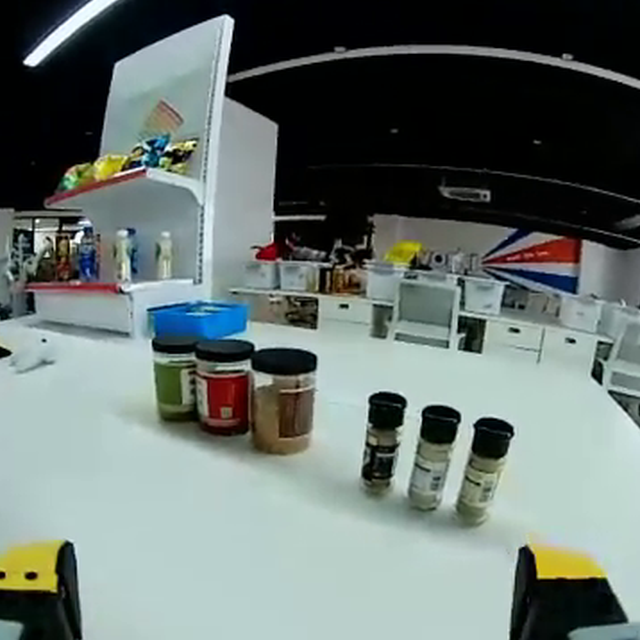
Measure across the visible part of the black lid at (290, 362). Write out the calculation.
Actual size ≈ 7.9 cm
Edges: (252, 362), (317, 362)
Size in pixels = 317 − 252 = 65 px
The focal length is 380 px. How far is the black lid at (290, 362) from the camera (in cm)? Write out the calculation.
Depth = focal length × actual size ÷ size in pixels = 380 × 7.9 ÷ 65 = 46.2 cm
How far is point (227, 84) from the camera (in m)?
2.87
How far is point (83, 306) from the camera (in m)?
1.18
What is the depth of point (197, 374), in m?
0.51
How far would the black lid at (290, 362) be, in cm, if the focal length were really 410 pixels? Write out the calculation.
Depth = focal length × actual size ÷ size in pixels = 410 × 7.9 ÷ 65 = 49.8 cm
